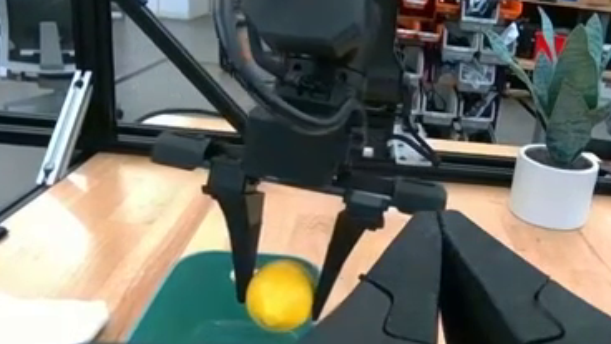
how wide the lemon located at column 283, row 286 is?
4.0 centimeters

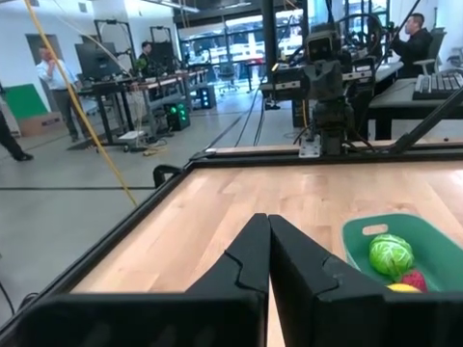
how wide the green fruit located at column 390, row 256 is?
5.2 centimeters

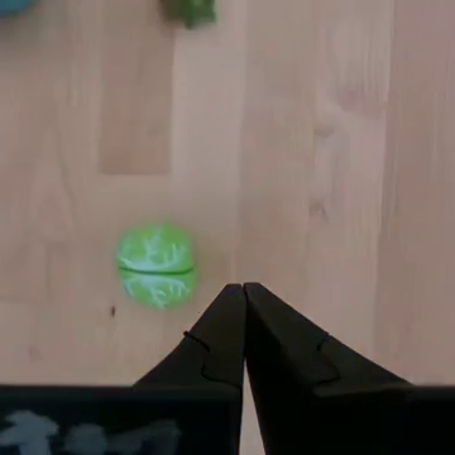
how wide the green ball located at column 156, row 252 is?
4.4 centimeters

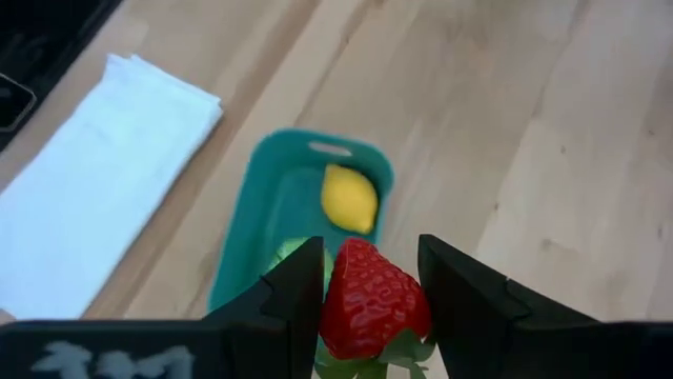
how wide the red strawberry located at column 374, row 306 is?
2.5 centimeters

